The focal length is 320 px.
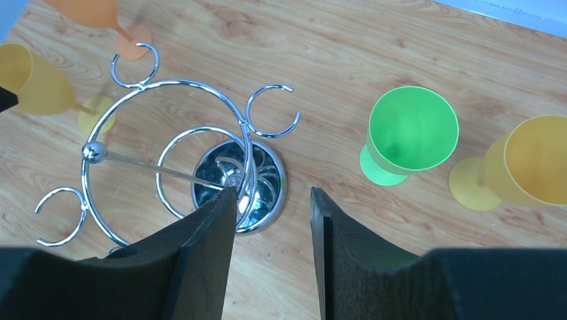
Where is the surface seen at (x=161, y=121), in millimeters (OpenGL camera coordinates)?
(-202, 64, -530)

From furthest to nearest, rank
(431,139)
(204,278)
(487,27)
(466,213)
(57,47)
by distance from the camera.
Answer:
(57,47) > (487,27) > (466,213) > (431,139) > (204,278)

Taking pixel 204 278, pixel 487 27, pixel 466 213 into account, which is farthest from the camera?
pixel 487 27

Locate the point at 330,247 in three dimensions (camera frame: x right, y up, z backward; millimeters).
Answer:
(13, -24, -88)

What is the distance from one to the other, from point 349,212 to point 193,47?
38.0cm

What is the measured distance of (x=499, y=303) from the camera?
3.0 cm

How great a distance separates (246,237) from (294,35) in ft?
1.087

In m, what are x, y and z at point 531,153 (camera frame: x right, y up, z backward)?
(0.270, 0.007, -0.343)

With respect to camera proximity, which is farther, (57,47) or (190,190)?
(57,47)

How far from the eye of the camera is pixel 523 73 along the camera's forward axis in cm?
45.3

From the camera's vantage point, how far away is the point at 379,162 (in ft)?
1.090

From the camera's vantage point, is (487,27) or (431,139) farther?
(487,27)

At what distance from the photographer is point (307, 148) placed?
0.482 meters

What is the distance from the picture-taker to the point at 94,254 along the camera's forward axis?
1.646 feet

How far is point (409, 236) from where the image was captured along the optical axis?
1.426 ft

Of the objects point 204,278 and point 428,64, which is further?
point 428,64

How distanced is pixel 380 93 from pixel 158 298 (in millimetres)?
472

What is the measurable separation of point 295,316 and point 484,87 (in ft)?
1.384

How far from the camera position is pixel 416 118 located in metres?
0.358

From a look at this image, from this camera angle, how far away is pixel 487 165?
325 millimetres

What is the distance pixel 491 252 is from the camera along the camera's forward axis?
0.111 ft

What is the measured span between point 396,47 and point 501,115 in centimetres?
17.9

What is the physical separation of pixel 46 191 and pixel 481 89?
708 millimetres
